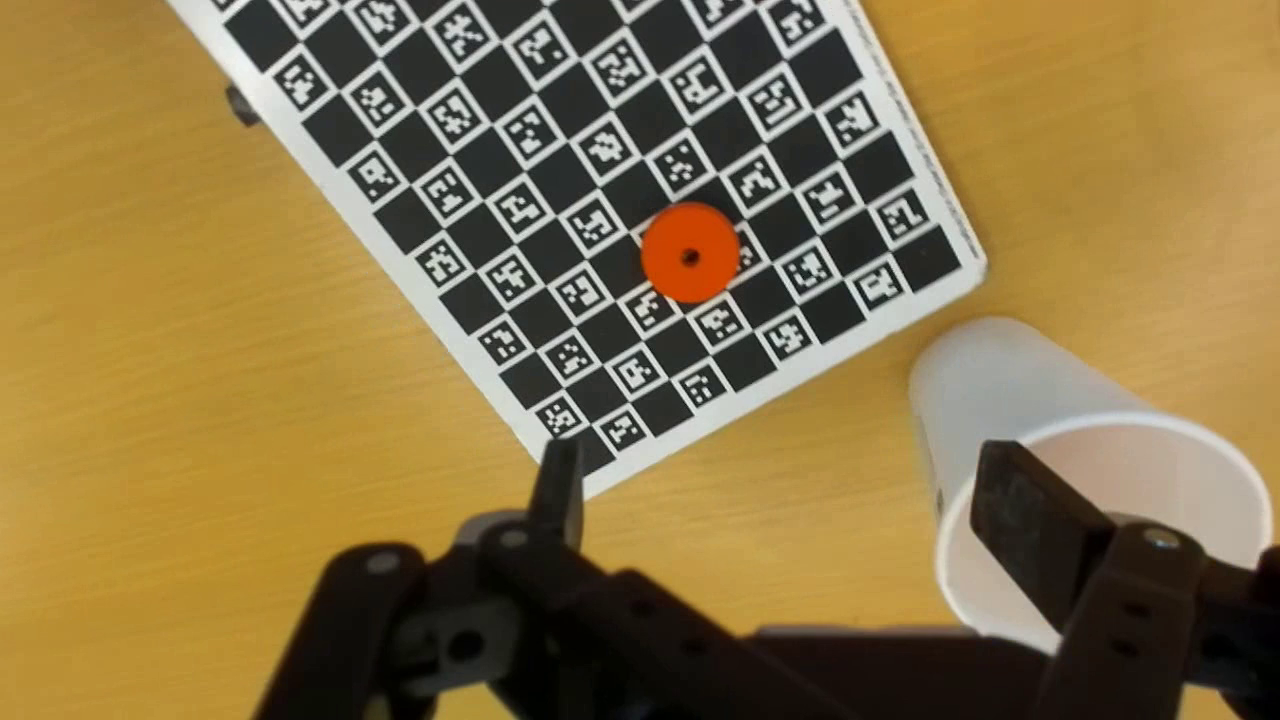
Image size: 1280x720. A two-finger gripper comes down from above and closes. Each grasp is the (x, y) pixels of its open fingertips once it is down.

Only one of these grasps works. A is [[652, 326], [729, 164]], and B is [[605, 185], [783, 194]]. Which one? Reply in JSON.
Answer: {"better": "A", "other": "slips"}

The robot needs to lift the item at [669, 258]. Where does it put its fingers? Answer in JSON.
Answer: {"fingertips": [[614, 250], [766, 249]]}

